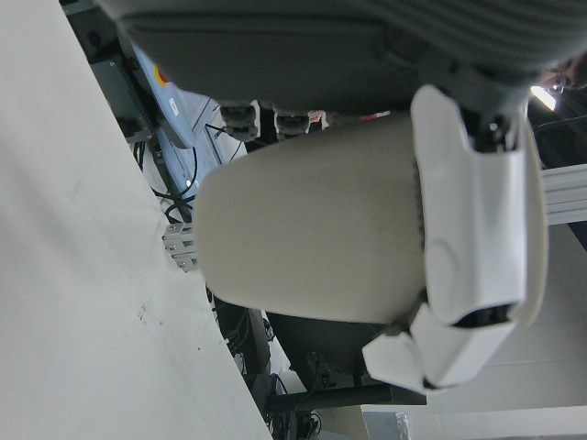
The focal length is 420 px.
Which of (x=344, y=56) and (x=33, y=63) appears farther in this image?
(x=33, y=63)

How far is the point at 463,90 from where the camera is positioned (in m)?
0.072

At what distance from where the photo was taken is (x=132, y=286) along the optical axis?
49.1cm

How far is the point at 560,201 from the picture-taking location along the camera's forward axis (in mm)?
506

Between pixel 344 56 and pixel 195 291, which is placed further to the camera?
pixel 195 291

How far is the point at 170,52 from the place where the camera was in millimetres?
85

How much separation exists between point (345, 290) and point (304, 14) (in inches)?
2.62

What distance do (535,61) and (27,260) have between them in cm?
39.2

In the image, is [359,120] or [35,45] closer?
[359,120]

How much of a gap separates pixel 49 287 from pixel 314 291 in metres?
0.341

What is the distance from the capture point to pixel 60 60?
0.424m

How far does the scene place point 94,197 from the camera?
44.7 centimetres

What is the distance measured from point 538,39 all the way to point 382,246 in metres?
0.056

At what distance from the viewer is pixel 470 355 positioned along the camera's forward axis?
0.088 metres

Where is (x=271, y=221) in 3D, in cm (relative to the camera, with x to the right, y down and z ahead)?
(-0.7, 0.1, 12.0)

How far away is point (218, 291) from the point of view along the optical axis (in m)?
0.140

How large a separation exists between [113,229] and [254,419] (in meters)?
0.519

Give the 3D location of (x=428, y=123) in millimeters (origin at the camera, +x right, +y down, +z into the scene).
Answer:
(25, -18, 80)

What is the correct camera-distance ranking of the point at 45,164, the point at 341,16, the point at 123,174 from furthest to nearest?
the point at 123,174 → the point at 45,164 → the point at 341,16

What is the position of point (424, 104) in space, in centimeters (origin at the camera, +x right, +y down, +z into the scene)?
(2.4, -2.2, 8.0)

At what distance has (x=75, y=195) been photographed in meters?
0.420

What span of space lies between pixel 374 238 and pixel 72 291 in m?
0.377

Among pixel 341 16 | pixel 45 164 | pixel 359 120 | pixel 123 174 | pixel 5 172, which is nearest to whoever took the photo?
pixel 341 16
